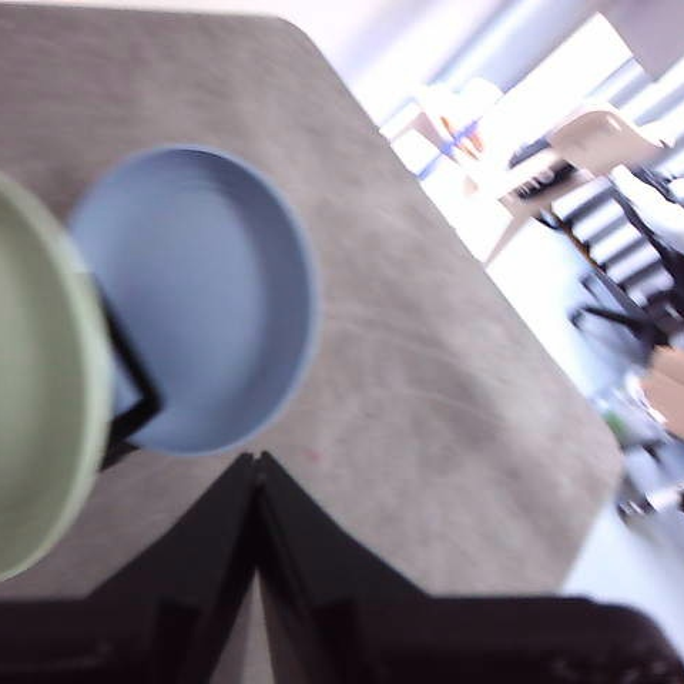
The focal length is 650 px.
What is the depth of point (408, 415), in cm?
64.1
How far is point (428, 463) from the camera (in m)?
0.62
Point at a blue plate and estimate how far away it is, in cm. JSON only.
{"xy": [194, 250], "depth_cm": 42.0}
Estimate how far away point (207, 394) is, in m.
0.43
